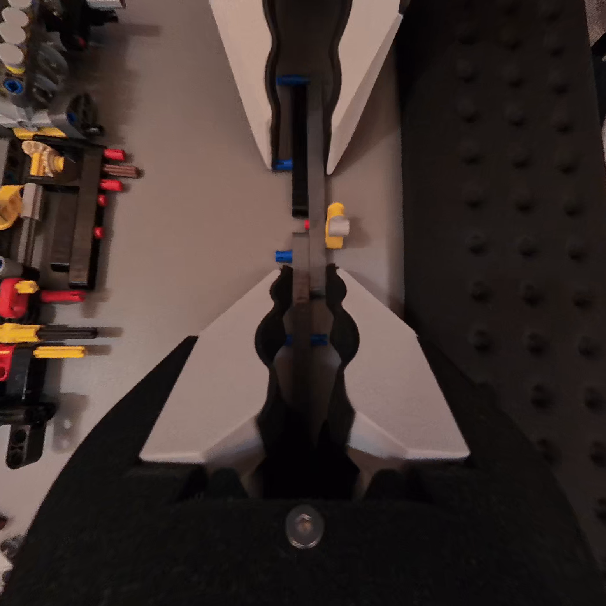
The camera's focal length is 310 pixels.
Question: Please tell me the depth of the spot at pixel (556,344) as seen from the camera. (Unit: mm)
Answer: 131 millimetres

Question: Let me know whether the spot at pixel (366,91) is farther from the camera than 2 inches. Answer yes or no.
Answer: yes

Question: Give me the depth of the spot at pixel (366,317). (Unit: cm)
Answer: 10.3 centimetres

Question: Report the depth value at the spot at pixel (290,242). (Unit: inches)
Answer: 6.1 inches

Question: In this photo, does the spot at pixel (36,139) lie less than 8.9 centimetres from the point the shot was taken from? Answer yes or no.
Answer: no

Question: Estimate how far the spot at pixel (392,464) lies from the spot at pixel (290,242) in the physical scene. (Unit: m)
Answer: 0.114 metres

